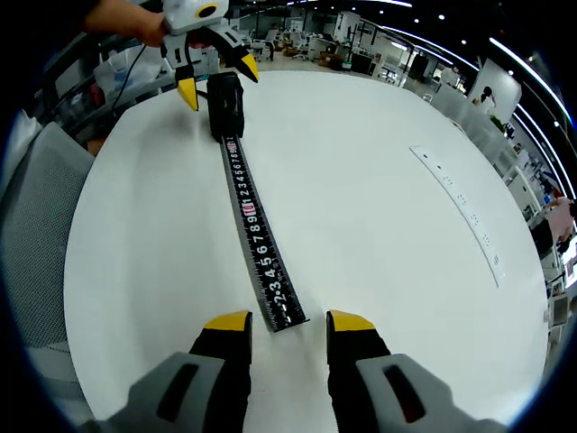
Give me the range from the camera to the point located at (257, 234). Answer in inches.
5.8

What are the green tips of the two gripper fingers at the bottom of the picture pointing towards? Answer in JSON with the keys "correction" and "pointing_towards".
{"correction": "The tips are yellow, not green.", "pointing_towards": "the near end of the extended measuring tape"}

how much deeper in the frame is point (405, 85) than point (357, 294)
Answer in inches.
131.6

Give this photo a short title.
Gripper facing an extended tape measure

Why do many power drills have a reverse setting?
It lets the drill turn the other way, so it can take screws out or back out a stuck bit.

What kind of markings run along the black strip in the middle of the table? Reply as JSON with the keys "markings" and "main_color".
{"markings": "numbers and ruler lines", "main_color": "white"}

